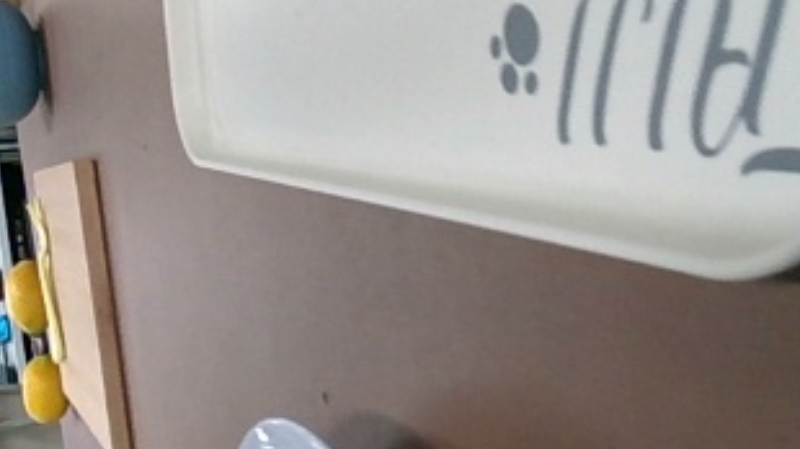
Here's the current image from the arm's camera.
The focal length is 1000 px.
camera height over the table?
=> 4.9 inches
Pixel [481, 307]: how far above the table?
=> 0.0 inches
